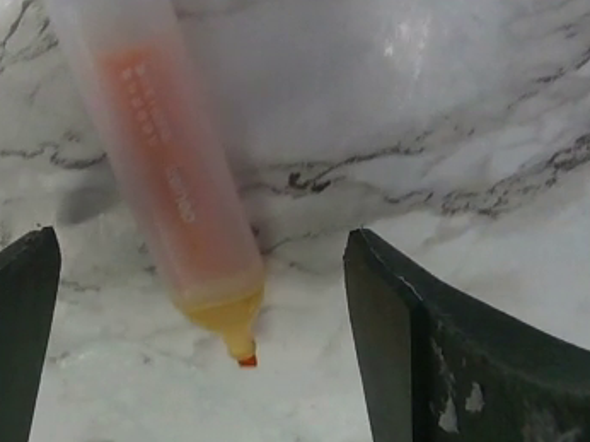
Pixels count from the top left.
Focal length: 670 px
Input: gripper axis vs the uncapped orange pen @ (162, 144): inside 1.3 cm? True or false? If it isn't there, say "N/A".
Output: False.
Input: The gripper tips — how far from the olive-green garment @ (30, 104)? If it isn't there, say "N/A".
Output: N/A
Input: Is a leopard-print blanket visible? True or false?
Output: False.
